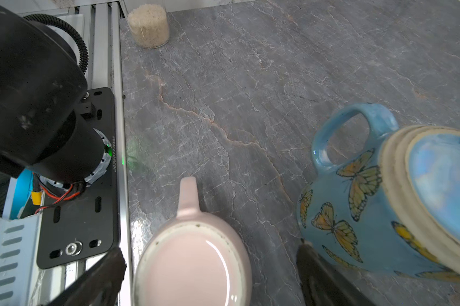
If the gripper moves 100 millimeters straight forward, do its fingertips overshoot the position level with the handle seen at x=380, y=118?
Yes.

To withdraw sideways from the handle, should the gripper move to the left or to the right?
left

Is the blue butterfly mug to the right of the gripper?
Yes.

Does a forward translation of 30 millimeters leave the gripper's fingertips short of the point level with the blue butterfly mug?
No.

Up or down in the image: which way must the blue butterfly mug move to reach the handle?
up

